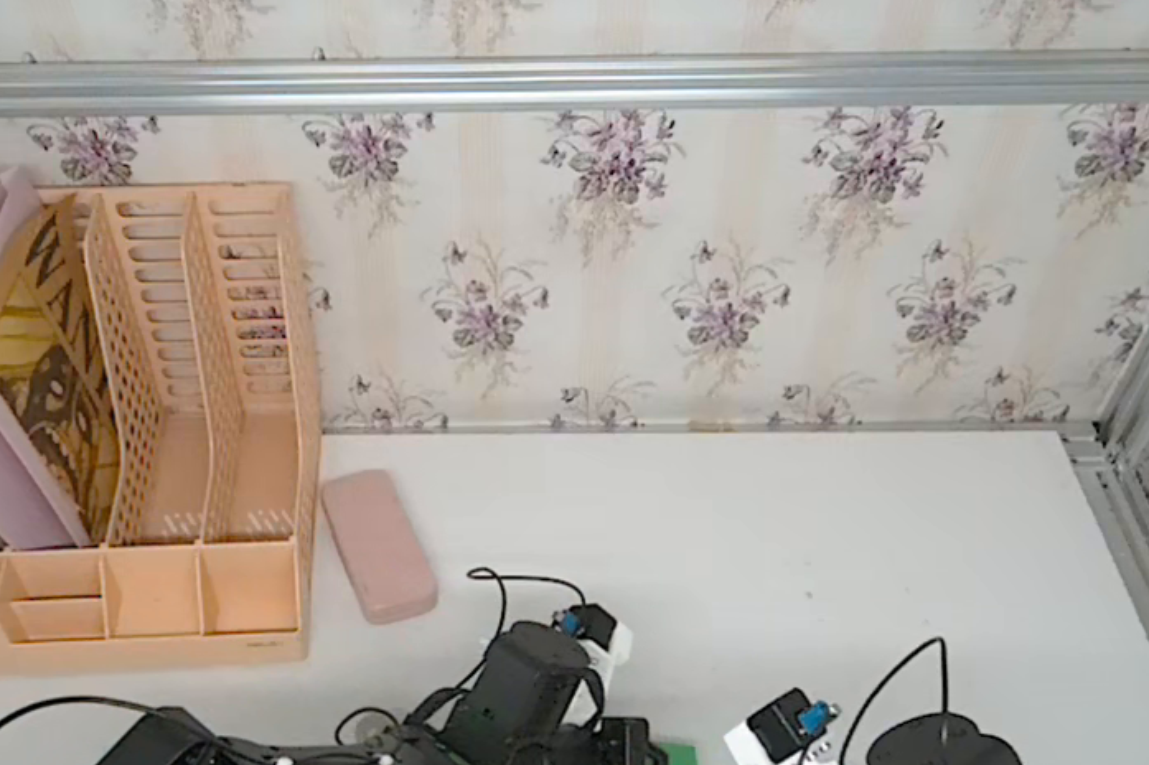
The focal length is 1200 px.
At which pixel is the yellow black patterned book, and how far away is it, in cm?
(38, 337), 100.0 cm
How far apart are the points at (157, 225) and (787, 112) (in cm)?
56.3
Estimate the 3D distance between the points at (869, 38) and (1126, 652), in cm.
58.6
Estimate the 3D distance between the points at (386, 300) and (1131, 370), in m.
0.751
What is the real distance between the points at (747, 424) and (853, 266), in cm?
20.2
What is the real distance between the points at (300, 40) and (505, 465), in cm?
44.1
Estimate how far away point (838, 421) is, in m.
1.268
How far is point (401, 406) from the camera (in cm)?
125.6
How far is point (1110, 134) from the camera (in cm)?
103.9
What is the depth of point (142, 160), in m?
1.050
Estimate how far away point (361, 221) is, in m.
1.100
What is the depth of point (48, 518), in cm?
99.8
